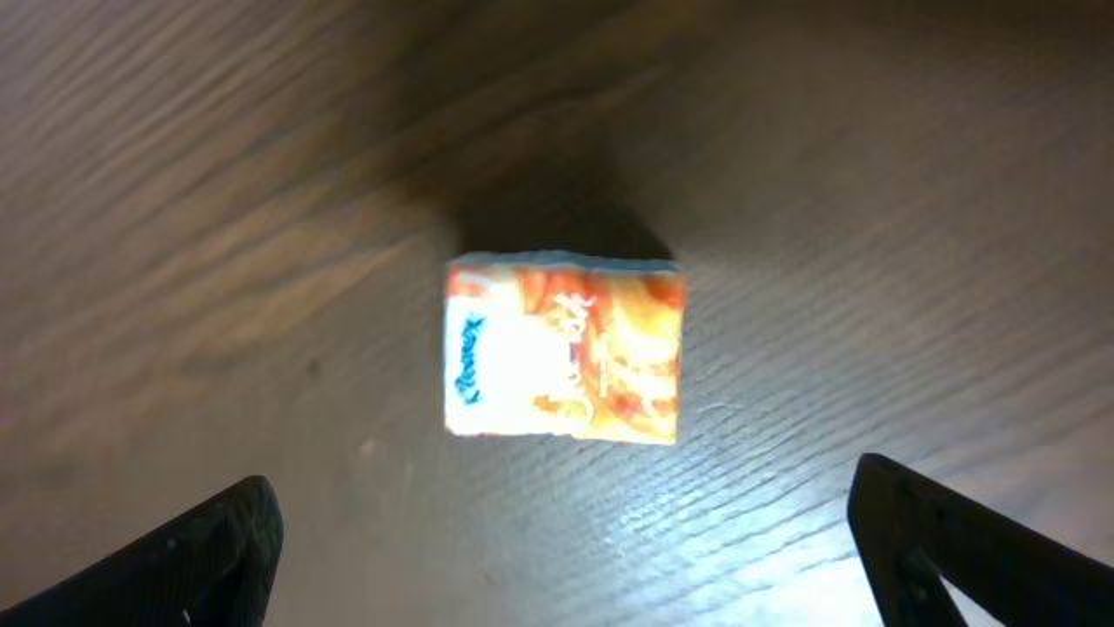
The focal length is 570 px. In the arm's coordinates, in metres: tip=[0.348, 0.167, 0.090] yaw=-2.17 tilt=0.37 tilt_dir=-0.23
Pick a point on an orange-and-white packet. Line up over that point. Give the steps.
Orange-and-white packet: at (563, 319)
Where the gripper would land: (587, 409)
Error right in the picture ≈ -0.007 m
Error up in the picture ≈ 0.027 m
Picture right, in the arm's axes = (cos(yaw), sin(yaw)) = (cos(-2.17), sin(-2.17)) = (-0.564, -0.826)
Picture up, in the arm's axes = (-sin(yaw), cos(yaw)) = (0.826, -0.564)
Move = error right × picture right + error up × picture up = -0.007 × (-0.564, -0.826) + 0.027 × (0.826, -0.564) = (0.026, -0.009) m
Target = tip + move = (0.348, 0.167) + (0.026, -0.009) = (0.374, 0.158) m
Length of the move = √(0.026² + (-0.009)²) = 0.028 m
Already lined up (within 0.02 m)? 0.028 ≥ 0.02, so no
